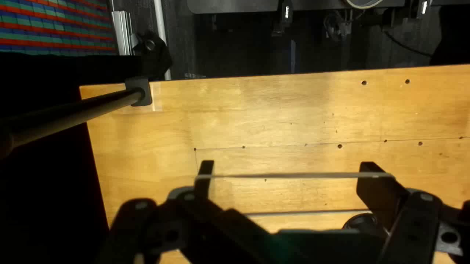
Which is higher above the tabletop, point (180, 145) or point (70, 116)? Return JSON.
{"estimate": "point (70, 116)"}
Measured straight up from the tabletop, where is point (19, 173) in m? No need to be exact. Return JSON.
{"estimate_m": 0.09}
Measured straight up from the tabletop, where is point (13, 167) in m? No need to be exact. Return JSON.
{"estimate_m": 0.09}
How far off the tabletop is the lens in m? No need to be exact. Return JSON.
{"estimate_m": 0.55}
